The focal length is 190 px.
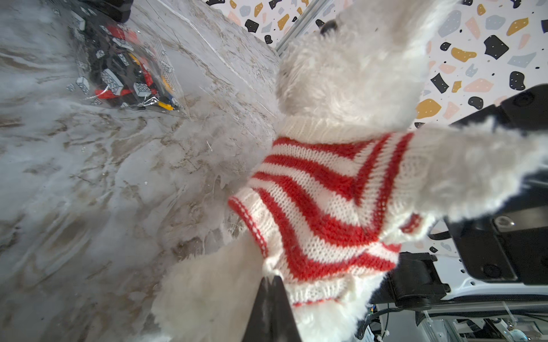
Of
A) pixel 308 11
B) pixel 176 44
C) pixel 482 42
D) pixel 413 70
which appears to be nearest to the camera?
pixel 413 70

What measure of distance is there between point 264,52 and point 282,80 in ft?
2.097

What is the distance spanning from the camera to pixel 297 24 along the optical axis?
721 millimetres

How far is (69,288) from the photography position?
143mm

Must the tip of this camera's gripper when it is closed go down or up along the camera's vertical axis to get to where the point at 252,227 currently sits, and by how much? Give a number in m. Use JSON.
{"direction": "up", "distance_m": 0.029}

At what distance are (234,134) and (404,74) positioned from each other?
29.2 cm

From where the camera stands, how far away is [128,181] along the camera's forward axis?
0.656ft

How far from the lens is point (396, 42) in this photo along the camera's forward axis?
95mm

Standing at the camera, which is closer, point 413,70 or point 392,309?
point 413,70

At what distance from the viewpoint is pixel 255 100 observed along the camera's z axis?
18.21 inches

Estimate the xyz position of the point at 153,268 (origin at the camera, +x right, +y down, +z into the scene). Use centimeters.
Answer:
(-11.3, 7.9, 18.5)

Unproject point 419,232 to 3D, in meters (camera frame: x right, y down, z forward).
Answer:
(0.059, 0.019, 0.076)

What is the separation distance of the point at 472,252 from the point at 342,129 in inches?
4.46

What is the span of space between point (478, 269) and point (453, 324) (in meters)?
1.234

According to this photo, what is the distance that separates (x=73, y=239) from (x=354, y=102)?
22.6cm

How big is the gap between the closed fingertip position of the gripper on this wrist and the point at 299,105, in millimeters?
92

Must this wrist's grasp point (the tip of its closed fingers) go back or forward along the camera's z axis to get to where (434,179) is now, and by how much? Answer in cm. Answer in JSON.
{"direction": "back", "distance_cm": 2.7}

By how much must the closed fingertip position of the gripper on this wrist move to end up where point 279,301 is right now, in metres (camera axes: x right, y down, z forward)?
(0.004, -0.006, -0.018)

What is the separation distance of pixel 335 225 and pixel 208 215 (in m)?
0.199

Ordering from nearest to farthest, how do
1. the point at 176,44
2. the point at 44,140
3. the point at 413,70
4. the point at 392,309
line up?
the point at 413,70
the point at 44,140
the point at 176,44
the point at 392,309

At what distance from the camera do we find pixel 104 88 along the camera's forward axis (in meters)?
0.195

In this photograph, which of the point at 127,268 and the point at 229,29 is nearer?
the point at 127,268

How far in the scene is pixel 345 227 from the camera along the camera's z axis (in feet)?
0.273

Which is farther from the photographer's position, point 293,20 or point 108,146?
point 293,20

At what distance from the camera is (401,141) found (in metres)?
0.080

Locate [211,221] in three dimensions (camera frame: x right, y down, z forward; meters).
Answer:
(-0.076, 0.051, 0.248)

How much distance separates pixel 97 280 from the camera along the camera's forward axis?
0.155 m
